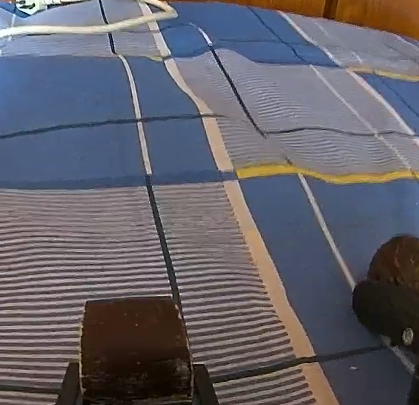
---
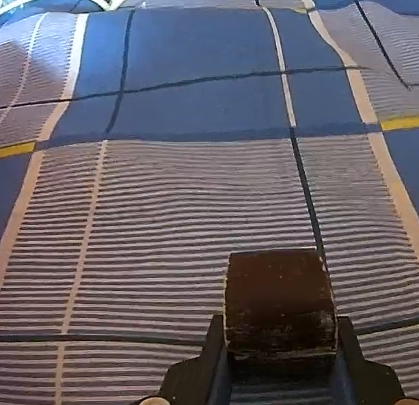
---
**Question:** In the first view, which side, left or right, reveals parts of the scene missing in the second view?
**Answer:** Right

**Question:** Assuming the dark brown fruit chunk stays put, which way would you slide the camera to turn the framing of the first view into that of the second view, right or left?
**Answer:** Left

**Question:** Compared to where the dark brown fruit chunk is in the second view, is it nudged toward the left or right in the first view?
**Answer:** Left

